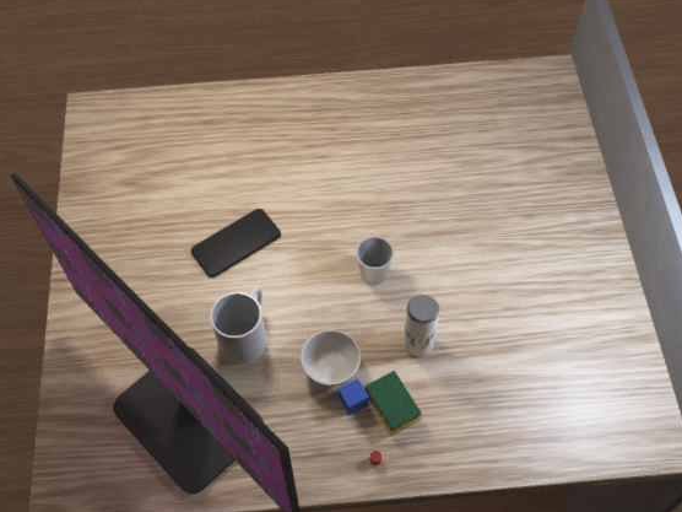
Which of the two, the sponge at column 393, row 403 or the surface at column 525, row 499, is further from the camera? the surface at column 525, row 499
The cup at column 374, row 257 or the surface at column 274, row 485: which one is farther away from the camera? the cup at column 374, row 257
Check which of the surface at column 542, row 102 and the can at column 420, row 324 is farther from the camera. the surface at column 542, row 102
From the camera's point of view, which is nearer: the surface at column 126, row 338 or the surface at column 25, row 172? the surface at column 126, row 338
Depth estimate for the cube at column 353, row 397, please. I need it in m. 1.44 m
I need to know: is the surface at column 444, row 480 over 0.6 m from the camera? yes
